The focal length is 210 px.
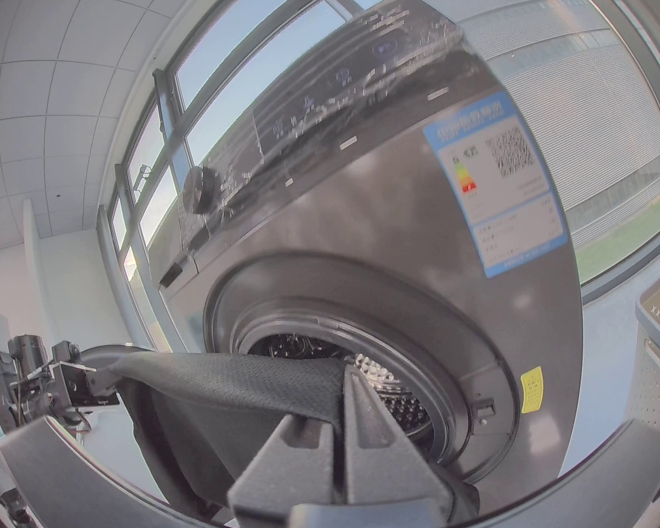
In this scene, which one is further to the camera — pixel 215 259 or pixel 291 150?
pixel 215 259

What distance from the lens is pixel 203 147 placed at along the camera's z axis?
1284mm

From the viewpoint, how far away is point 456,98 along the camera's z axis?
0.10 metres

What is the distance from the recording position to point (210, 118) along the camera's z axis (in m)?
1.19

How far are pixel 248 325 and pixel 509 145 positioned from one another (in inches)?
12.54

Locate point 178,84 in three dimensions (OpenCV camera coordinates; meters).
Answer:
(-1.333, -1.532, 1.225)

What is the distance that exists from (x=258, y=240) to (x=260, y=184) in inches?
2.21

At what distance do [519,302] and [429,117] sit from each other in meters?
0.14

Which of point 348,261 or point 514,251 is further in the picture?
point 348,261

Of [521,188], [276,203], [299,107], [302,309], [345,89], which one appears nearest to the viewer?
[521,188]

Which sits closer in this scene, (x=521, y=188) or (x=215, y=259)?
(x=521, y=188)

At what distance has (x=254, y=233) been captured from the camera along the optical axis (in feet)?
0.68

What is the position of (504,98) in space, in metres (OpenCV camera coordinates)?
(0.116, -0.108, 0.090)

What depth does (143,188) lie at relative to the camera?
1.72m

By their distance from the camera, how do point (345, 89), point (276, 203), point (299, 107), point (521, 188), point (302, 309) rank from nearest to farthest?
1. point (521, 188)
2. point (345, 89)
3. point (299, 107)
4. point (276, 203)
5. point (302, 309)

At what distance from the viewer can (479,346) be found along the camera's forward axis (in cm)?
14.3

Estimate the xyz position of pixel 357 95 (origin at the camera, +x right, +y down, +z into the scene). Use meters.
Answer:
(0.019, -0.118, 0.124)

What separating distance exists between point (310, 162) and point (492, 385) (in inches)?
9.80

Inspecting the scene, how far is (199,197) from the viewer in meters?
0.21

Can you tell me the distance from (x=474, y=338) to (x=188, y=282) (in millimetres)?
371

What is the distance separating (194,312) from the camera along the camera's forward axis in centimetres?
32.1

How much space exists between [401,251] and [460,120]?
100 mm

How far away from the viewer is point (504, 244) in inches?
4.60
